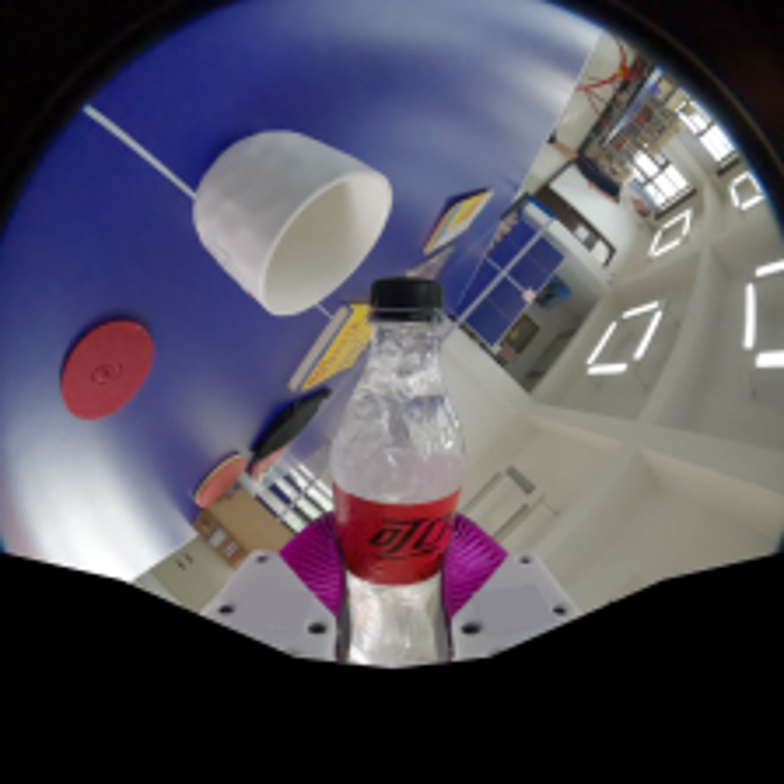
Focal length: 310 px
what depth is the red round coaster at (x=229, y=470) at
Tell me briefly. 0.547 m from the camera.
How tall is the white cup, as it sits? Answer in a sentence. It's 0.087 m tall.
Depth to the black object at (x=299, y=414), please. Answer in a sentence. I'd estimate 0.716 m.
